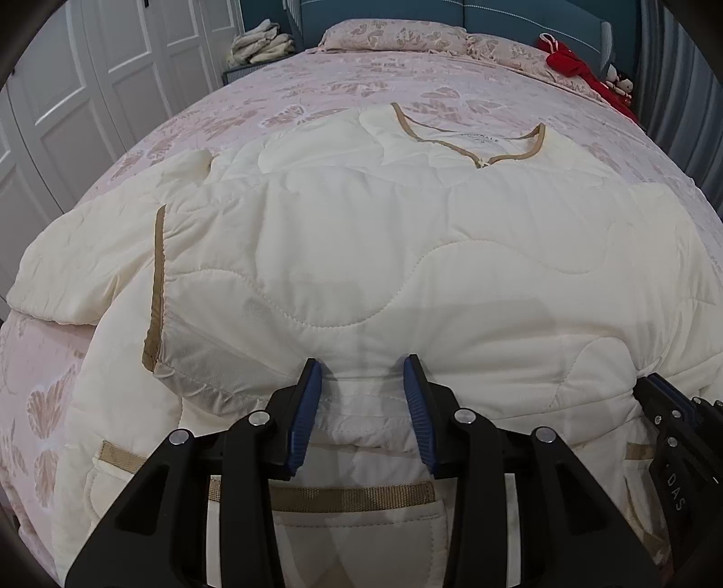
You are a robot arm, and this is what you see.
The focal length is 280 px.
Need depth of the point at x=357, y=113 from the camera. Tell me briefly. The camera is 9 in from the point at x=357, y=113.
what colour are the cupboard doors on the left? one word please white
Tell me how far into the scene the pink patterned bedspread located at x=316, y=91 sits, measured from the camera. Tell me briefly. 16 in or so.
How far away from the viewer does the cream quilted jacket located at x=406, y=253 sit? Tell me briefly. Maybe 5 in.
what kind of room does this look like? it looks like a bedroom, with a big bed filling most of the view.
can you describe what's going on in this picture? a cream quilted jacket with tan trim is spread out on a bed with a pink patterned cover, and one of its sleeves is folded across the front. black gripper jaws with blue pads are reaching in from the bottom, and another black gripper is at the right edge. behind it there are pillows, a blue-green headboard and something red near the far right corner of the bed.
